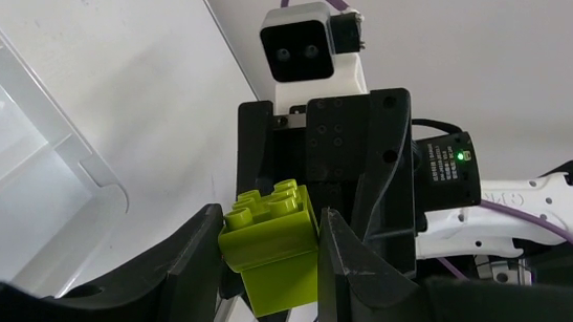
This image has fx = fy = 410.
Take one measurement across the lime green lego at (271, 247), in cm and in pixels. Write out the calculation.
Real size ~ 4.5 cm
Endpoints: (255, 190), (289, 307)
Apparent size = sqrt((289 - 255)**2 + (307 - 190)**2) = 122 px
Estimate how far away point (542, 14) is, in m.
0.586
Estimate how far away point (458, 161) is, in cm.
28.7
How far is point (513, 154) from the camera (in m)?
0.731
